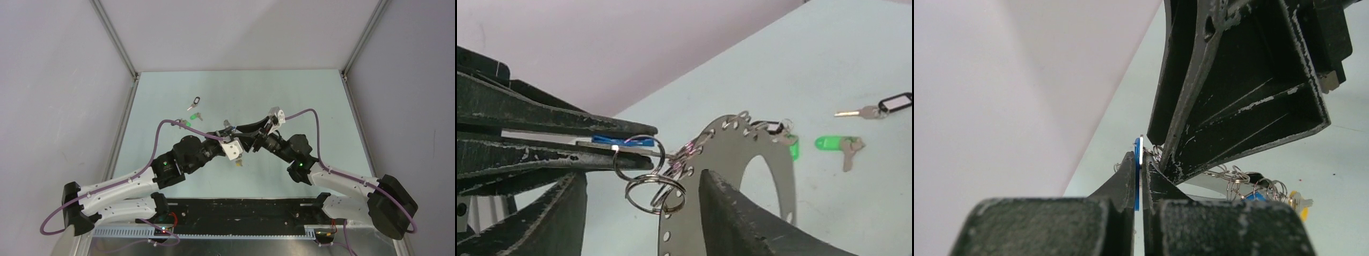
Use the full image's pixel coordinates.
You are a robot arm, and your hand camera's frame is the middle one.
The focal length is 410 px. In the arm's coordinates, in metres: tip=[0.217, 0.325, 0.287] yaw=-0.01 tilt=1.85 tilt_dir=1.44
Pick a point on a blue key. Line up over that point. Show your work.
Blue key: at (611, 140)
Going straight down, the gripper lands at: (673, 238)
Offset right in the image ≈ -0.005 m
Offset up in the image ≈ 0.004 m
Image right, in the arm's axes = (cos(yaw), sin(yaw)) = (cos(-0.01), sin(-0.01)) = (1.000, -0.010)
Image up, in the arm's axes = (-sin(yaw), cos(yaw)) = (0.010, 1.000)
Move = offset right × image right + offset up × image up = -0.005 × (1.000, -0.010) + 0.004 × (0.010, 1.000) = (-0.005, 0.004) m
New position = tip + move = (0.217, 0.325) + (-0.005, 0.004) = (0.212, 0.329) m
Length of the move = √((-0.005)² + 0.004²) = 0.006 m
Lined up before the move (within 0.02 m)? 0.006 < 0.02, so yes
